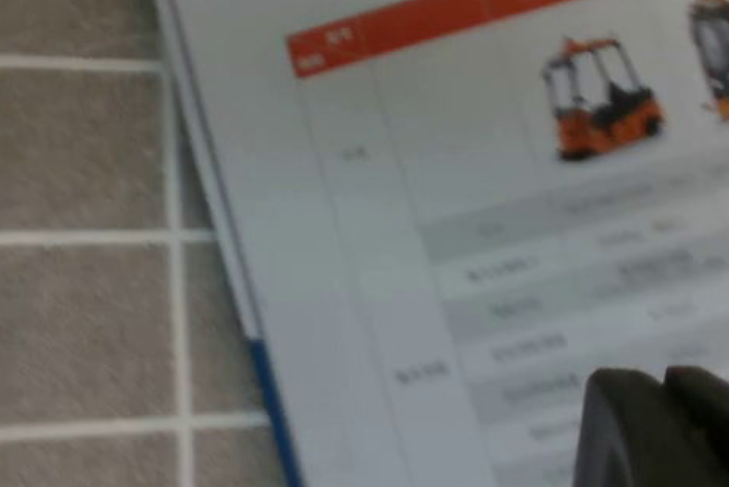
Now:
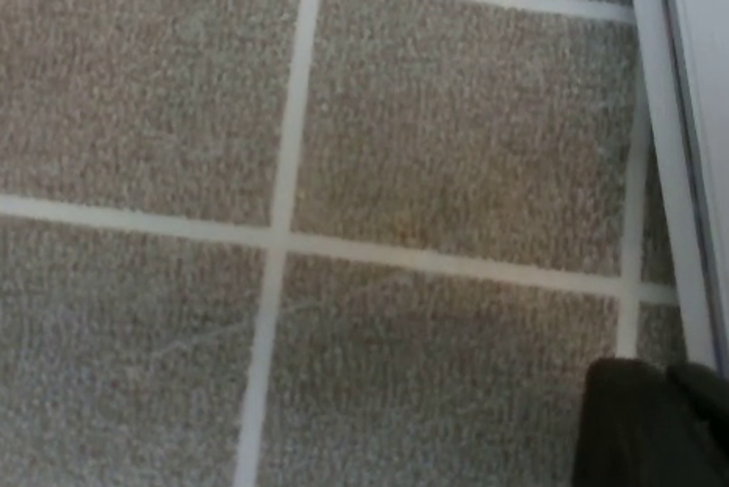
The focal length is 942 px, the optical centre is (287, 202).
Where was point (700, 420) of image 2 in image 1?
on the gripper
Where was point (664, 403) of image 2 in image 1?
on the gripper
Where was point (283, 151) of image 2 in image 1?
out of view
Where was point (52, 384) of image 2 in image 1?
out of view
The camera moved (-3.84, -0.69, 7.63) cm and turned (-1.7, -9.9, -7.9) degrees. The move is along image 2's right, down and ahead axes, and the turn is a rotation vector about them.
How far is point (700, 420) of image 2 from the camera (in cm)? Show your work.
Match in image 1: it moves with the camera, so can't triangulate
Depth ~ 9.7 cm
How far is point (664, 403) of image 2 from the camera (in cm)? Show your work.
Match in image 1: it moves with the camera, so can't triangulate
Depth ~ 9.9 cm
